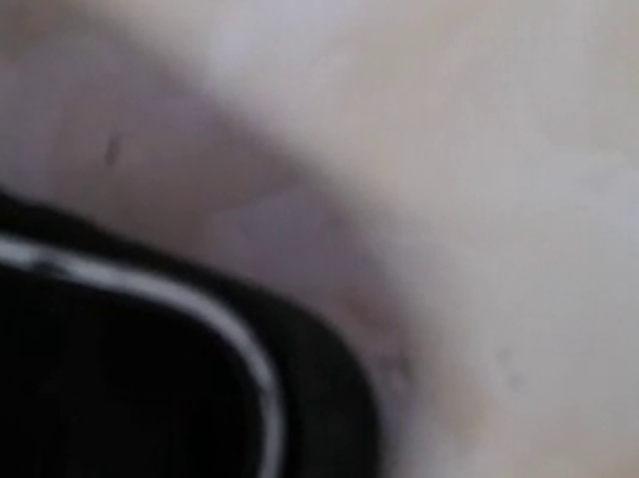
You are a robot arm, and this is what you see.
Tell me how far into the scene the spot at column 147, row 136 sits, measured from the camera. In centimeters, please. Roughly is fine. Say it as you would aloud. Answer: twelve centimetres
The spot at column 386, row 330 is how far from the spot at column 147, row 136 (centimeters)? Roughly is fine. Say it as you would aloud. Answer: three centimetres
how far is it the spot at column 628, row 53 to the spot at column 275, row 398
In centimeters, please. Roughly is fine. Say it as you would aloud. Answer: four centimetres
How far off is the spot at column 628, row 53 from whoever took this picture (centimeters)? Roughly is fine. Say it as you would aloud. Answer: ten centimetres
Does the spot at column 334, row 39 lie beyond 6 centimetres of the camera? (Y/N) Answer: Y
Estimate, in the real 3D scene, the distance from the spot at column 536, row 308 to the spot at column 22, row 408. In centimeters, please. Roughly is fine. Say it as you would aloud. Answer: five centimetres
Estimate the camera's range to the spot at column 386, row 330. In centimeters, please. Roughly is fine. Say it as you would aloud. Answer: ten centimetres
